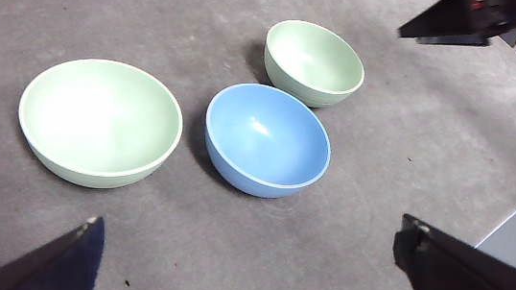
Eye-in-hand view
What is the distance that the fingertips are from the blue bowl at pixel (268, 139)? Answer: 376 mm.
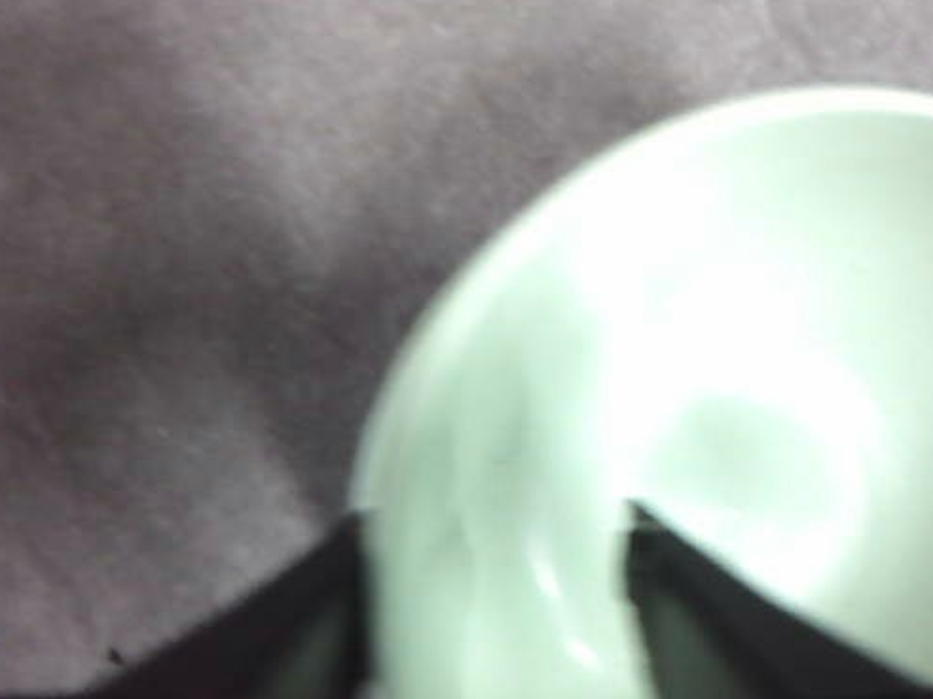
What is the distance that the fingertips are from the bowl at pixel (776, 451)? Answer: 98 mm.
